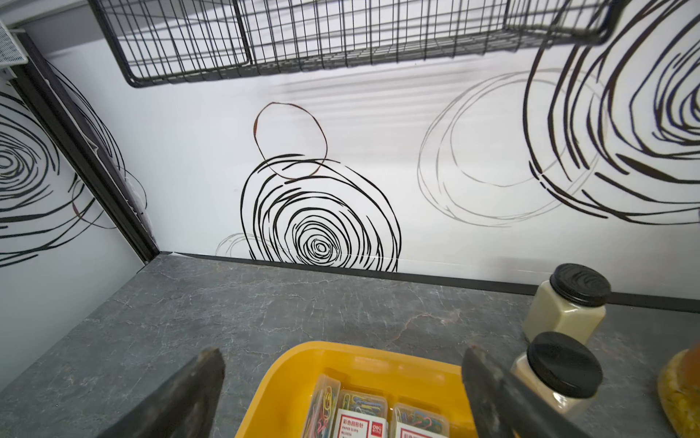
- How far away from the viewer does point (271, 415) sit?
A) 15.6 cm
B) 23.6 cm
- B)
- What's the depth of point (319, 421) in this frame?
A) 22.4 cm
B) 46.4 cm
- A)
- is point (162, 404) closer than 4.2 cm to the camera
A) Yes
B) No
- B)
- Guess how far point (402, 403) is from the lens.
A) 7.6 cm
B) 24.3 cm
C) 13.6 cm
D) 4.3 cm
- B)
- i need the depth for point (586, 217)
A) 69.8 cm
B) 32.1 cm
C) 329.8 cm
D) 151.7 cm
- B)
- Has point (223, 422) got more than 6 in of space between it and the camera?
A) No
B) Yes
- B)
